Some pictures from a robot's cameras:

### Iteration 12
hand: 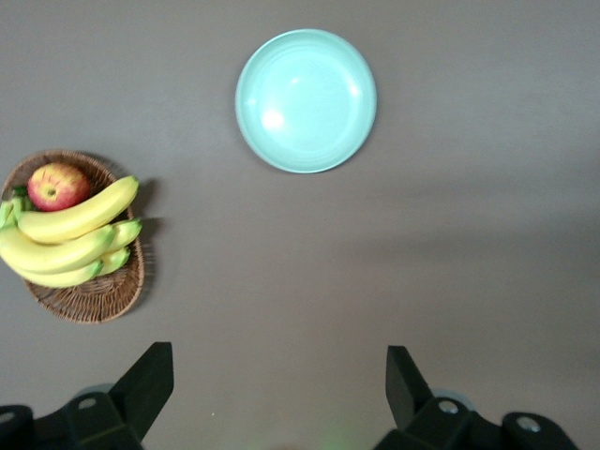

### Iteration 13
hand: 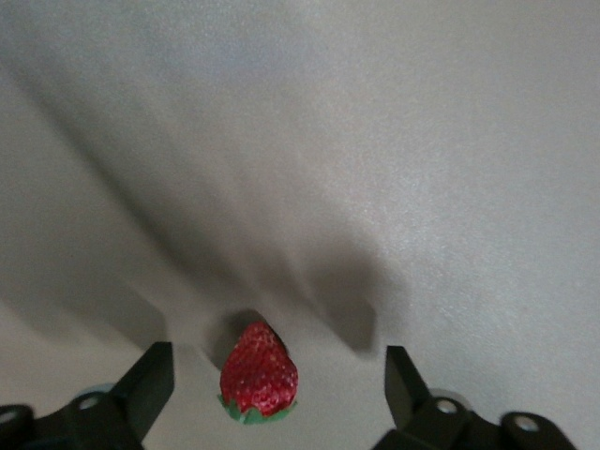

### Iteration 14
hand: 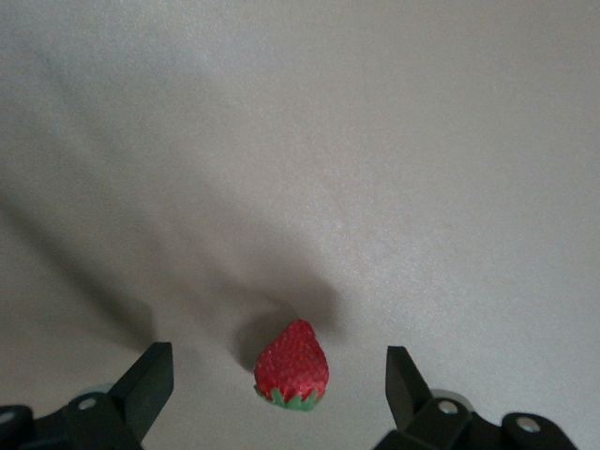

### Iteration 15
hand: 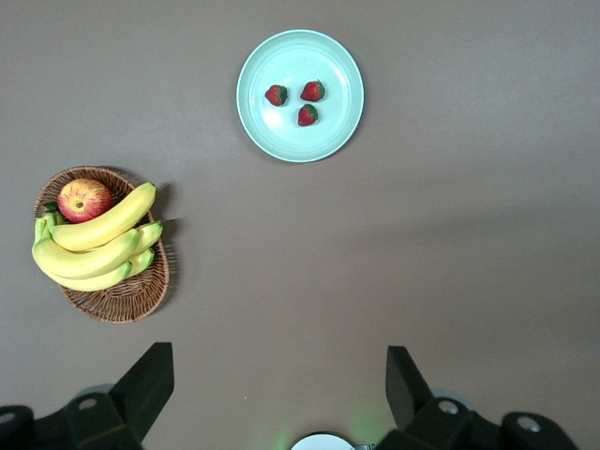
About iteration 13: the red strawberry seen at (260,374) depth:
130mm
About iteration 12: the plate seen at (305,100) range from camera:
538mm
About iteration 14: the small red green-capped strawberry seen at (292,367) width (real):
30mm
